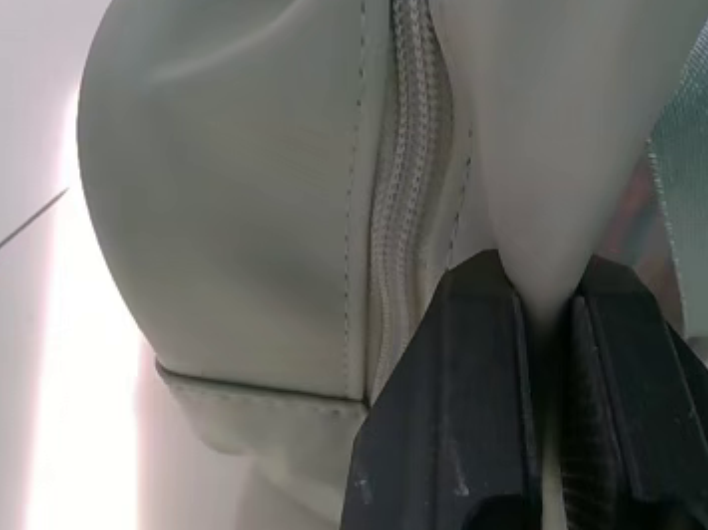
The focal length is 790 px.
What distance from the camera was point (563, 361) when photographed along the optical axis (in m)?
0.084

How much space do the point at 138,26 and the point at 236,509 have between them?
141 millimetres

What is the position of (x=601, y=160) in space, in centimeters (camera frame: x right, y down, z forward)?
(2.5, -1.1, 7.7)

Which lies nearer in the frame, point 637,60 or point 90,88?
point 637,60

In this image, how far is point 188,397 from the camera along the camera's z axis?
0.152 meters

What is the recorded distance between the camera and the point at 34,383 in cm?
24.2

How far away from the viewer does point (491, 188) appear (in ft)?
0.292

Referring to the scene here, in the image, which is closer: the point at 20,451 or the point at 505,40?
the point at 505,40

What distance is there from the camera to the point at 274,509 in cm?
21.2

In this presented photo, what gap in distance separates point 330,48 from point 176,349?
6.5 cm

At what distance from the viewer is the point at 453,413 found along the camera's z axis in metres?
0.067

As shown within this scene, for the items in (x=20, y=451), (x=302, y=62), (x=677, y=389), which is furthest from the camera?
(x=20, y=451)

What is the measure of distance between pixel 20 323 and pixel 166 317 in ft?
0.465

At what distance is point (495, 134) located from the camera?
0.282 ft

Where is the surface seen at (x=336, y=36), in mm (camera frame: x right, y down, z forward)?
(-2, -28, 96)

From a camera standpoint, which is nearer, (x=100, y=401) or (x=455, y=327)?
(x=455, y=327)

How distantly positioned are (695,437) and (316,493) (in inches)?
4.81

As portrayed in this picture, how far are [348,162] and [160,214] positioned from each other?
31 mm

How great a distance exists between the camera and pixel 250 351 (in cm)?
13.6

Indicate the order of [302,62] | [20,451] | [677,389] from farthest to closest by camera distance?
[20,451]
[302,62]
[677,389]

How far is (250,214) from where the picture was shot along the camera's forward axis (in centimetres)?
11.3

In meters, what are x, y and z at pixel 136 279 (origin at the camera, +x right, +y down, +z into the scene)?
(-0.033, 0.002, 0.127)

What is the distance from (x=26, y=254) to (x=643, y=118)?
0.775ft
